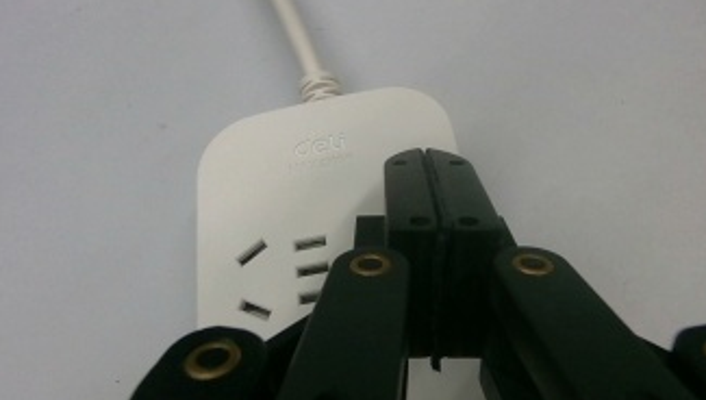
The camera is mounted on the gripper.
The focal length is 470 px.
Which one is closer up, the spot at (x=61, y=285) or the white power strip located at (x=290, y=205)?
The white power strip located at (x=290, y=205) is the nearer one.
